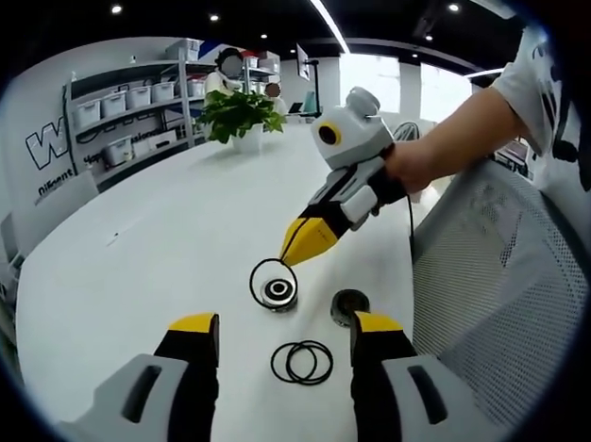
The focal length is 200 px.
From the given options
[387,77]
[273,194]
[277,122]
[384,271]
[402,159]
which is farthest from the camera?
[387,77]

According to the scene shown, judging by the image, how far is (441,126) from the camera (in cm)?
19.1

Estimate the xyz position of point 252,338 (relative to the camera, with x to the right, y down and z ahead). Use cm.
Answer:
(-4.5, 12.3, 17.9)

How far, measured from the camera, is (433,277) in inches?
9.13

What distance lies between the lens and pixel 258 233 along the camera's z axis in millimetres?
333

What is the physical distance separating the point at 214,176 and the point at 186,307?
478 millimetres

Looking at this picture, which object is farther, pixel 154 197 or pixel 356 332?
pixel 154 197

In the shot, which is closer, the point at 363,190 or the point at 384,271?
the point at 363,190

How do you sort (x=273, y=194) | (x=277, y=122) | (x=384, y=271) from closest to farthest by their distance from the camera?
1. (x=384, y=271)
2. (x=273, y=194)
3. (x=277, y=122)

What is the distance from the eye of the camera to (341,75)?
13.700 feet

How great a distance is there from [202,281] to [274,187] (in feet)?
1.00

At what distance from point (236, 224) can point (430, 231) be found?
34.4 centimetres

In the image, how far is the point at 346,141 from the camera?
0.18 metres

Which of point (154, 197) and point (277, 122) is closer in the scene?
point (154, 197)

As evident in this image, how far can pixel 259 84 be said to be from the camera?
321.9cm

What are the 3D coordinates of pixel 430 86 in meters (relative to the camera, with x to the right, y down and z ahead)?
(3.513, -3.522, 3.377)

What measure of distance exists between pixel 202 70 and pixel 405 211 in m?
3.27

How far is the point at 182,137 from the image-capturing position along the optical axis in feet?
7.30

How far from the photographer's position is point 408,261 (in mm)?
262

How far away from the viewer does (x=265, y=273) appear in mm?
257

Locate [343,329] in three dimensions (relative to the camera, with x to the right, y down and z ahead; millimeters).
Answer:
(51, 115, 186)

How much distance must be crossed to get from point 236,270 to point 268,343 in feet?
0.39

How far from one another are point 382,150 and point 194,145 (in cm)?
267.0
